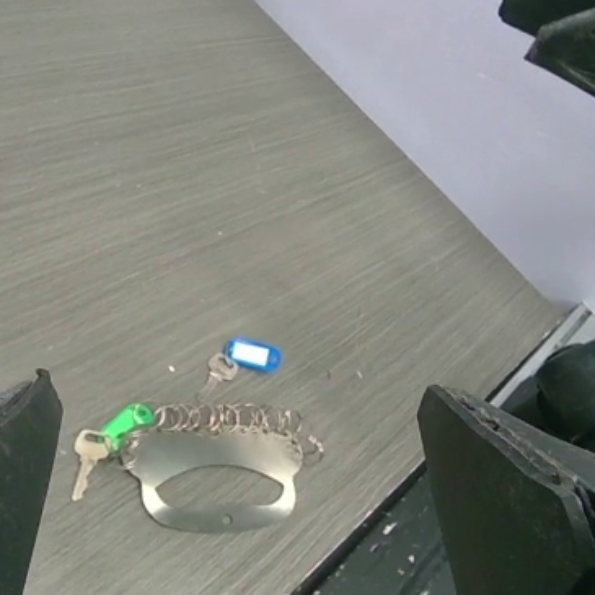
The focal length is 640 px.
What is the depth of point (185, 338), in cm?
53.9
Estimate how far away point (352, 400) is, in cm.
58.0
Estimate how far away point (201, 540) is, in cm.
44.6
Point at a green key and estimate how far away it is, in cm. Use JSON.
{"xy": [136, 416], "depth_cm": 47.7}
